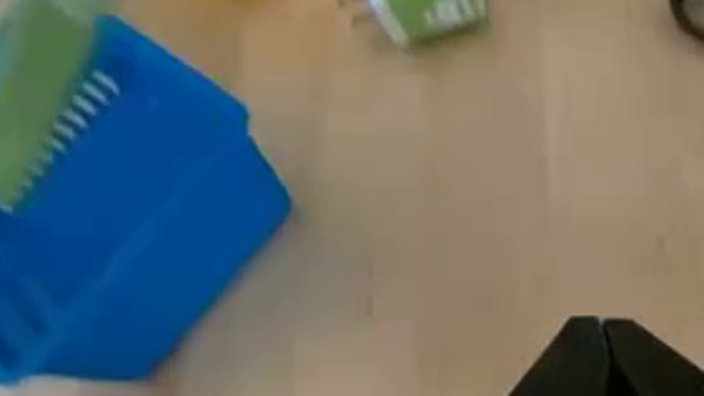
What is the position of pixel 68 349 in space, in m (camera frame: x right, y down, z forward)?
(-0.086, 0.047, 0.271)

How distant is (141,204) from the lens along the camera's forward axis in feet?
1.182

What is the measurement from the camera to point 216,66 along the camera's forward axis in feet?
1.263

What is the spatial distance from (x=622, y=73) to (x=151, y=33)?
0.789ft

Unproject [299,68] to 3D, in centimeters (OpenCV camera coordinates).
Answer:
(-2.1, -5.5, 35.9)

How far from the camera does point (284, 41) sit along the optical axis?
1.225ft

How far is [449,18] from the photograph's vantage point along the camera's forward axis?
31.9cm

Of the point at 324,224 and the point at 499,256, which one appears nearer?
the point at 499,256

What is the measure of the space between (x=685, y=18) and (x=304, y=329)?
0.175 m

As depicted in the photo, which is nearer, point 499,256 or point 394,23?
point 499,256

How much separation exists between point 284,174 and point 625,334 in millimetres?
248

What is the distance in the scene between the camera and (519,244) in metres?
0.267

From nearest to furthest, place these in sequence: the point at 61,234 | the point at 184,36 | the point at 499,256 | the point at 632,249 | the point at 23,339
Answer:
the point at 632,249
the point at 499,256
the point at 23,339
the point at 61,234
the point at 184,36

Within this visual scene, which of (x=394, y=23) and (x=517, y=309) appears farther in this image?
(x=394, y=23)

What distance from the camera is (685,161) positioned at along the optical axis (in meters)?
0.252

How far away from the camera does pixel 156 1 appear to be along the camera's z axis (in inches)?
17.03

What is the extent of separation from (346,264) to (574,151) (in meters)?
0.091

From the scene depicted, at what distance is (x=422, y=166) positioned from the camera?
0.302 meters

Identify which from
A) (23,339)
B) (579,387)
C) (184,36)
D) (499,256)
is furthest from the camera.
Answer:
(184,36)

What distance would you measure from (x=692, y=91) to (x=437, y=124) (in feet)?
0.313

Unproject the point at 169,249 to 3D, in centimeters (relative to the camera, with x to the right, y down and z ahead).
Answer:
(-5.7, 1.7, 27.8)

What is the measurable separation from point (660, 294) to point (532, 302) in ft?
0.134

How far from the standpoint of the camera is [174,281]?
0.952 feet
